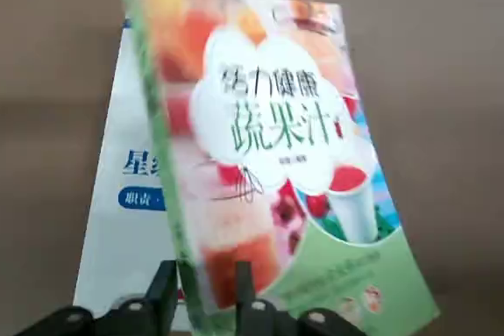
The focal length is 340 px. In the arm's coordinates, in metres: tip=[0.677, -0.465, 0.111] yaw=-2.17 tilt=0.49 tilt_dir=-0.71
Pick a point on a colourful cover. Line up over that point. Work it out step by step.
Colourful cover: pixel (273, 181)
Going straight down, the gripper lands at: (207, 278)
Offset right in the image ~ 0.036 m
Offset up in the image ~ 0.054 m
Image right, in the arm's axes = (cos(yaw), sin(yaw)) = (cos(-2.17), sin(-2.17)) = (-0.564, -0.826)
Image up, in the arm's axes = (-sin(yaw), cos(yaw)) = (0.826, -0.564)
Move = offset right * image right + offset up * image up = 0.036 * (-0.564, -0.826) + 0.054 * (0.826, -0.564) = (0.024, -0.060) m
Target = tip + move = (0.677, -0.465) + (0.024, -0.060) = (0.701, -0.525) m
Length of the move = sqrt(0.024**2 + (-0.060)**2) = 0.065 m
Lined up before the move (within 0.02 m)? 0.065 >= 0.02, so no
